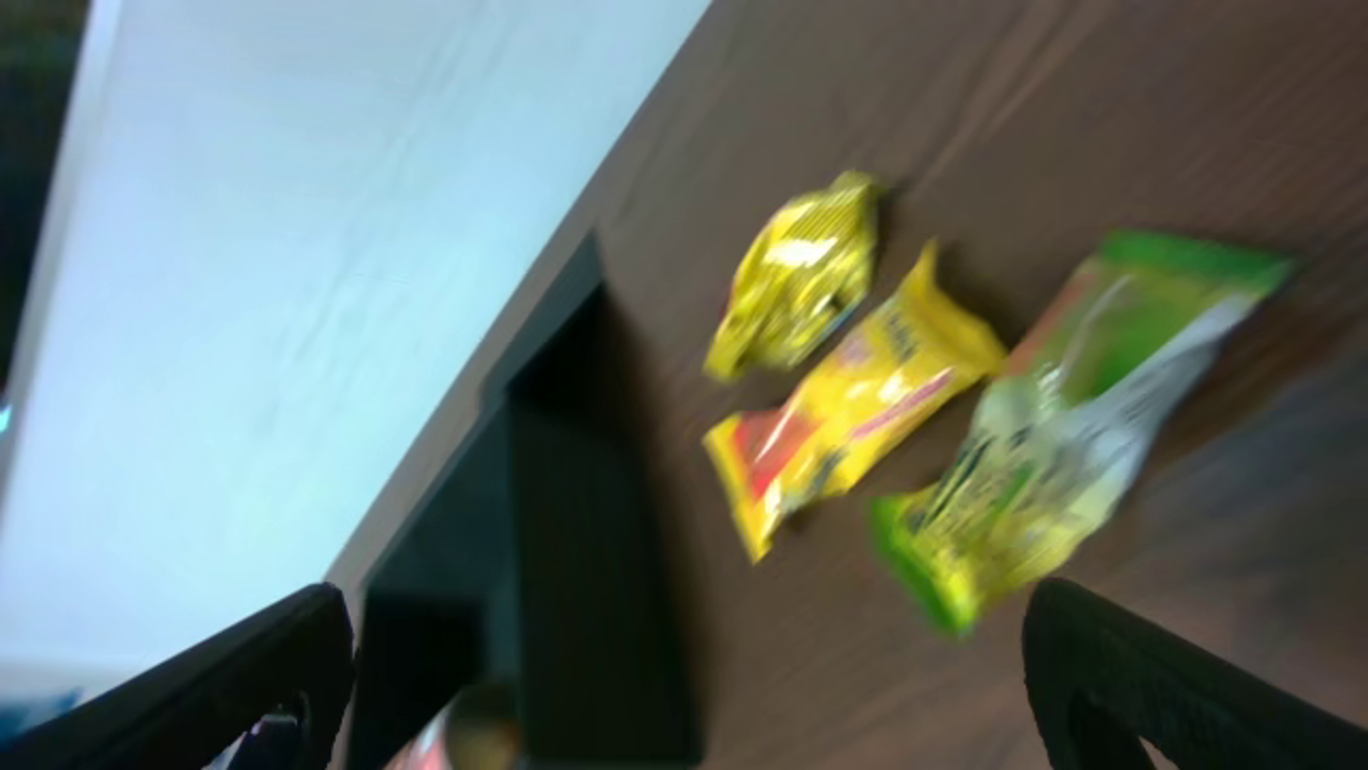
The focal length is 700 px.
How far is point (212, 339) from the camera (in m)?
0.661
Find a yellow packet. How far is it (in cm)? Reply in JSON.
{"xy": [796, 452], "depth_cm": 26.2}
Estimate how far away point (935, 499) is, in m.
0.191
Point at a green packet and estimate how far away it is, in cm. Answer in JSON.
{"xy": [1114, 353], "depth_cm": 18.3}
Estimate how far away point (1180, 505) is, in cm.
17.6
